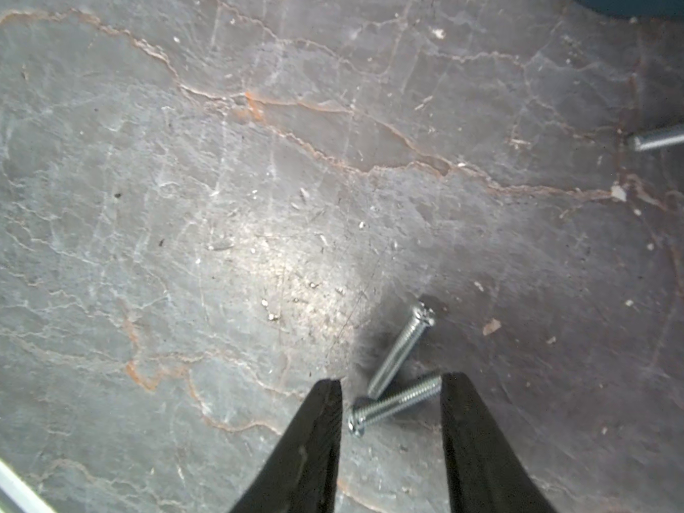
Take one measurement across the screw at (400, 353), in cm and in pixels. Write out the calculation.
Physical size ≈ 3.6 cm
Edges: (374, 399), (428, 307)
Size in the image = √((428 − 374)² + (399 − 307)²) = 107 px
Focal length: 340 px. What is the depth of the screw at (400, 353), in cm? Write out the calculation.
Depth = focal length × physical size ÷ size in the image = 340 × 3.6 ÷ 107 = 11.4 cm
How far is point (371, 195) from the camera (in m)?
0.112
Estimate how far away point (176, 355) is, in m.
0.123
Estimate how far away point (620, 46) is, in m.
0.101
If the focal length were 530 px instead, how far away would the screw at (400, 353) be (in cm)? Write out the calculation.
Depth = focal length × physical size ÷ size in the image = 530 × 3.6 ÷ 107 = 17.8 cm
